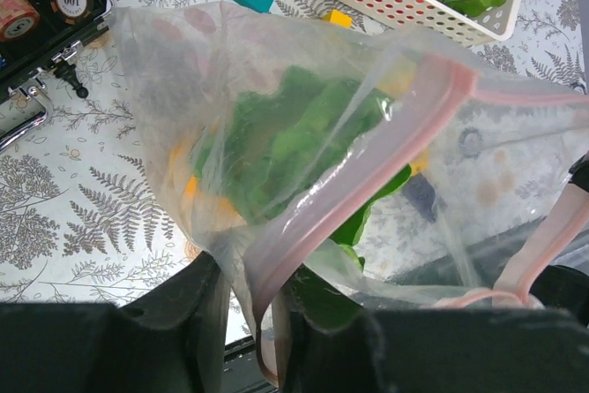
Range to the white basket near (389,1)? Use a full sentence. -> In camera coordinates, the white basket has a depth of 40.4 centimetres.
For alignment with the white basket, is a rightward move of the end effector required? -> Yes
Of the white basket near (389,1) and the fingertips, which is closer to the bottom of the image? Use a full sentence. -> The fingertips are closer to the bottom edge than the white basket near (389,1).
